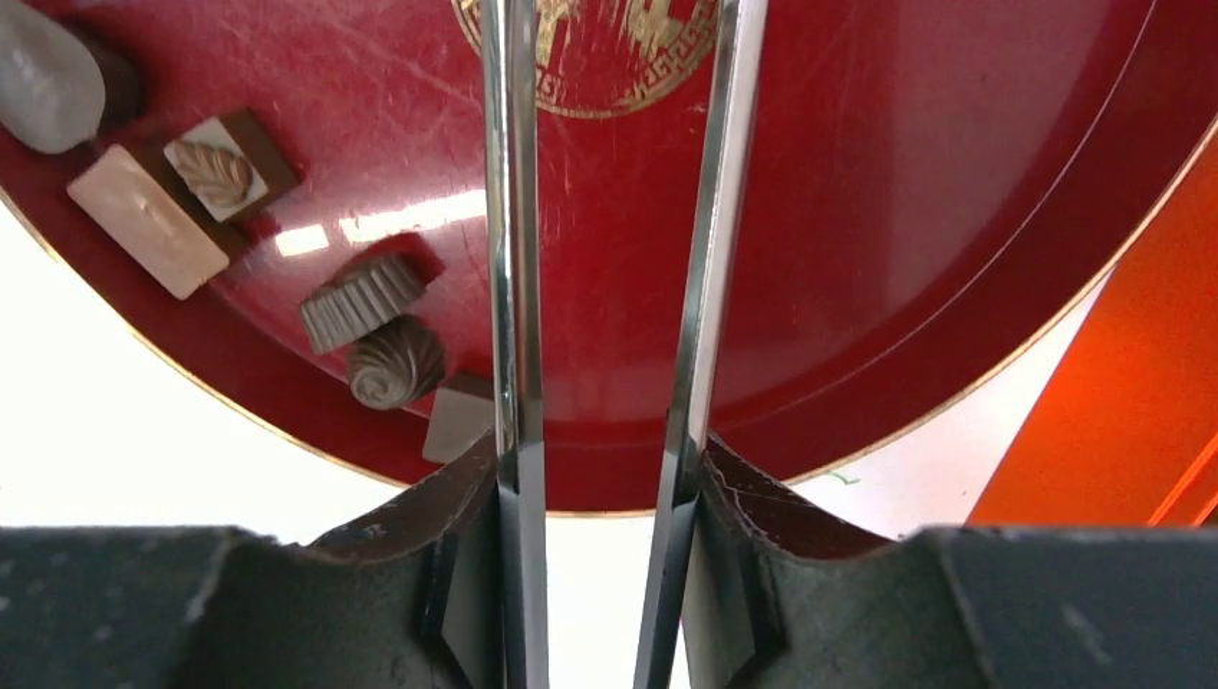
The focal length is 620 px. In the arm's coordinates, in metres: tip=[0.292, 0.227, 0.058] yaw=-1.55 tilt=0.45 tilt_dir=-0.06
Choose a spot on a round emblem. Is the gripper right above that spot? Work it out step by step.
Round emblem: pixel (624, 49)
Going straight down, the gripper lands at: (595, 335)
Error right in the picture ≈ 0.008 m
Error up in the picture ≈ 0.081 m
Picture right, in the arm's axes = (cos(yaw), sin(yaw)) = (cos(-1.55), sin(-1.55)) = (0.021, -1.000)
Picture up, in the arm's axes = (-sin(yaw), cos(yaw)) = (1.000, 0.021)
Move = error right * picture right + error up * picture up = 0.008 * (0.021, -1.000) + 0.081 * (1.000, 0.021) = (0.081, -0.006) m
Target = tip + move = (0.292, 0.227) + (0.081, -0.006) = (0.373, 0.221) m
Distance to move = sqrt(0.081^2 + (-0.006)^2) = 0.081 m
Lined up (within 0.02 m)? 0.081 >= 0.02, so no
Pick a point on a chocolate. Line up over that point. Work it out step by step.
Chocolate: pixel (128, 193)
Going straight down, the gripper lands at: (595, 335)
Error right in the picture ≈ -0.118 m
Error up in the picture ≈ 0.048 m
Picture right, in the arm's axes = (cos(yaw), sin(yaw)) = (cos(-1.55), sin(-1.55)) = (0.021, -1.000)
Picture up, in the arm's axes = (-sin(yaw), cos(yaw)) = (1.000, 0.021)
Move = error right * picture right + error up * picture up = -0.118 * (0.021, -1.000) + 0.048 * (1.000, 0.021) = (0.046, 0.119) m
Target = tip + move = (0.292, 0.227) + (0.046, 0.119) = (0.338, 0.346) m
Distance to move = sqrt(0.046^2 + 0.119^2) = 0.128 m
Lined up before moving (within 0.02 m)? 0.128 >= 0.02, so no
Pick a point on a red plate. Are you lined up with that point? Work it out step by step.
Red plate: pixel (983, 129)
Going straight down, the gripper lands at: (595, 335)
Error right in the picture ≈ 0.104 m
Error up in the picture ≈ 0.061 m
Picture right, in the arm's axes = (cos(yaw), sin(yaw)) = (cos(-1.55), sin(-1.55)) = (0.021, -1.000)
Picture up, in the arm's axes = (-sin(yaw), cos(yaw)) = (1.000, 0.021)
Move = error right * picture right + error up * picture up = 0.104 * (0.021, -1.000) + 0.061 * (1.000, 0.021) = (0.063, -0.103) m
Target = tip + move = (0.292, 0.227) + (0.063, -0.103) = (0.355, 0.124) m
Distance to move = sqrt(0.063^2 + (-0.103)^2) = 0.121 m
Lined up (within 0.02 m)? 0.121 >= 0.02, so no
